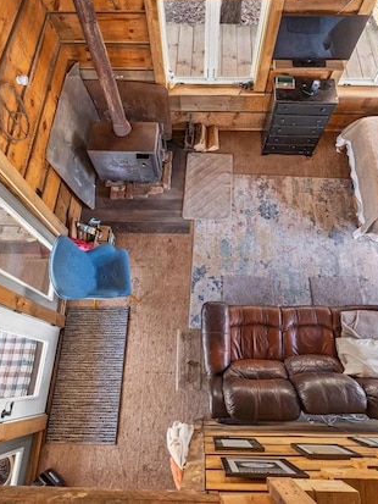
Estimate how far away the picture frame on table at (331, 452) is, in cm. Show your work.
Opposite edges: (291, 443), (361, 456)
Actual size ≈ 32.8 cm
Apparent size = √((361 - 291)² + (456 - 443)²) = 71 px
Focal length ≈ 320 px
Depth = focal length · actual size / apparent size = 320 · 32.8 / 71 = 147.8 cm
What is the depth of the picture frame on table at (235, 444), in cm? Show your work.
Opposite edges: (213, 443), (262, 445)
Actual size ≈ 25.3 cm
Apparent size = √((262 - 213)² + (445 - 443)²) = 49 px
Depth = focal length · actual size / apparent size = 320 · 25.3 / 49 = 165.2 cm
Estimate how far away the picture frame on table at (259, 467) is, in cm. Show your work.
Opposite edges: (223, 471), (306, 473)
Actual size ≈ 32.5 cm
Apparent size = √((306 - 223)² + (473 - 471)²) = 83 px
Depth = focal length · actual size / apparent size = 320 · 32.5 / 83 = 125.3 cm
